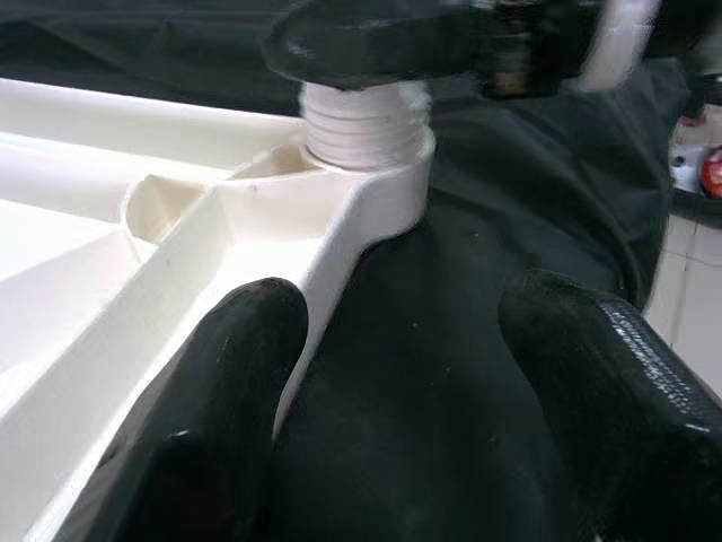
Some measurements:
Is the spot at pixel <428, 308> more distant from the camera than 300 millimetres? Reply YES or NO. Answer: NO
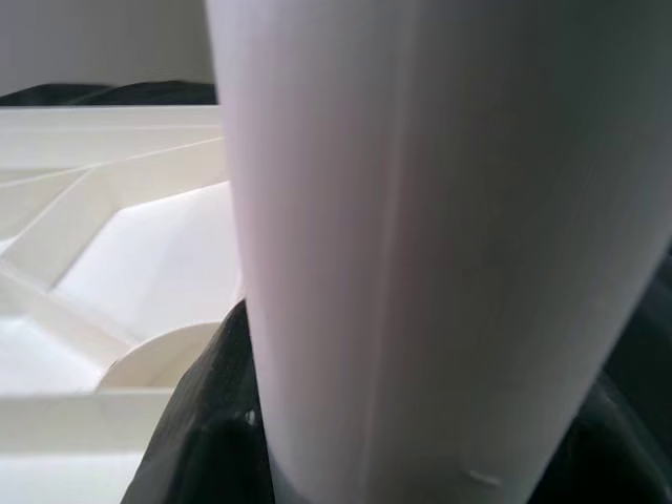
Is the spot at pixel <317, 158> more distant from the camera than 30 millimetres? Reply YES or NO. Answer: YES
